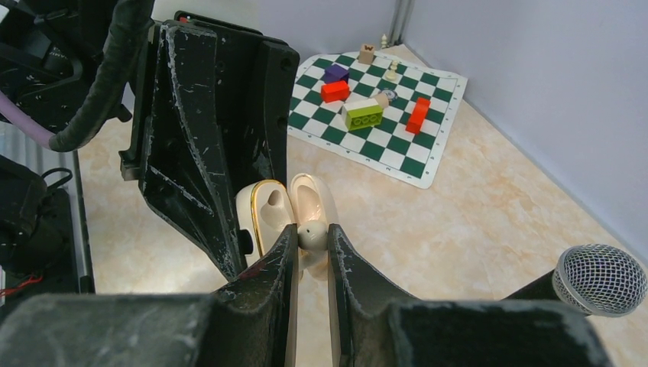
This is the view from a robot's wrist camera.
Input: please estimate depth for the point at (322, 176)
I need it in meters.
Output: 0.537 m
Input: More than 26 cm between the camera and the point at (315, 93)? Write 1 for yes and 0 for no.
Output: 1
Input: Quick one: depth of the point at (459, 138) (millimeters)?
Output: 615 mm
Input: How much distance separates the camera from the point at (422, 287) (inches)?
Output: 17.3 in
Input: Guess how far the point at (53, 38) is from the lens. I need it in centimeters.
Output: 19.4 cm
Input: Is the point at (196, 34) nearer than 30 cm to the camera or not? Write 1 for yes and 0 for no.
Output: 1
